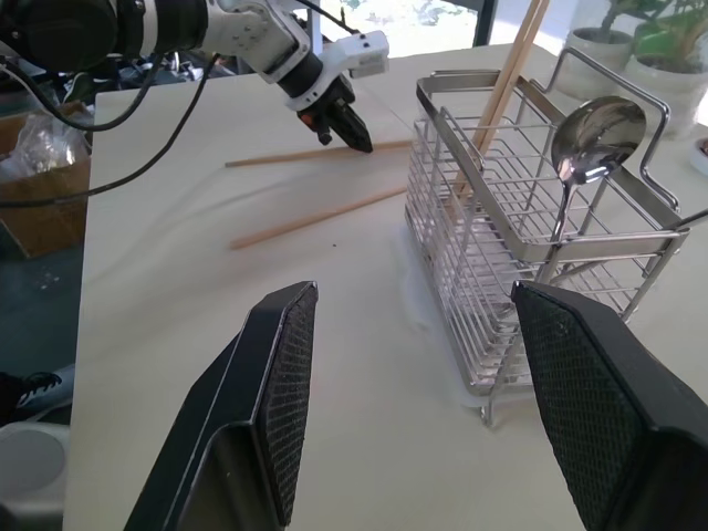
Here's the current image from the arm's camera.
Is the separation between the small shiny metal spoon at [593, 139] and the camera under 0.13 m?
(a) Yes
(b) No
b
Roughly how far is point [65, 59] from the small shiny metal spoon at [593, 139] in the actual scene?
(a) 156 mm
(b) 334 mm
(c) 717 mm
b
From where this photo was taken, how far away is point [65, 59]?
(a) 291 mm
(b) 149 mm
a
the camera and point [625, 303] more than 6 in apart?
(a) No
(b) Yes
b
